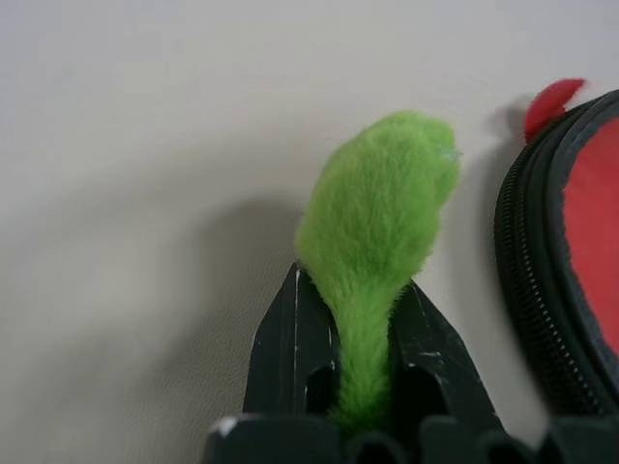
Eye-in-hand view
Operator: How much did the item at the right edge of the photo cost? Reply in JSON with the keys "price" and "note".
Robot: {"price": null, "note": "The photo does not show what it cost, so I can't tell."}
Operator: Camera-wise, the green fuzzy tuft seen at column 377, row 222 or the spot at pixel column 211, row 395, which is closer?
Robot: The green fuzzy tuft seen at column 377, row 222
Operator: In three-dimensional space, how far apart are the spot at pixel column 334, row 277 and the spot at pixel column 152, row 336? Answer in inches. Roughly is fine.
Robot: 2 in
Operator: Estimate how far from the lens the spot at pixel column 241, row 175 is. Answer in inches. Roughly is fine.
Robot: 5 in
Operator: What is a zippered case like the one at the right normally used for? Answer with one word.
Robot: Storage
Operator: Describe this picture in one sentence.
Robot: A fuzzy, bright green object is between the dark jaws of a gripper above a pale surface, with part of a red and black zippered case at the right.
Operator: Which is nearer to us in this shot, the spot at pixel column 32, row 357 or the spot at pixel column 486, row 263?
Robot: The spot at pixel column 32, row 357
